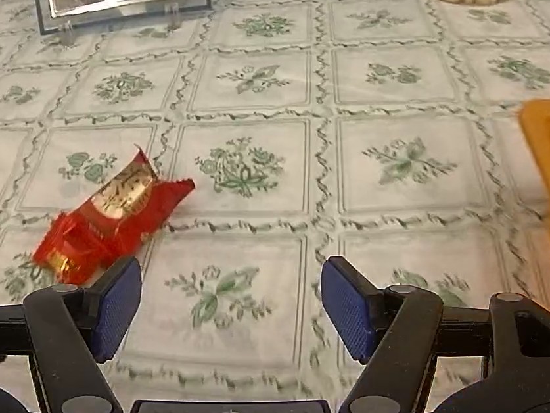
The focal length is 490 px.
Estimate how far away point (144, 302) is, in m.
0.231
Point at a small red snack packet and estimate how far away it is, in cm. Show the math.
Position in the image: (87, 238)
Edge pixels: (53, 269), (161, 180)
Size in pixels = sqrt((161 - 53)**2 + (269 - 180)**2) = 140 px
True size ~ 7.4 cm
Distance = focal length * true size / size in pixels = 490 * 7.4 / 140 = 25.9 cm
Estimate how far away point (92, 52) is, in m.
0.426
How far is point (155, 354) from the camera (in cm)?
20.9
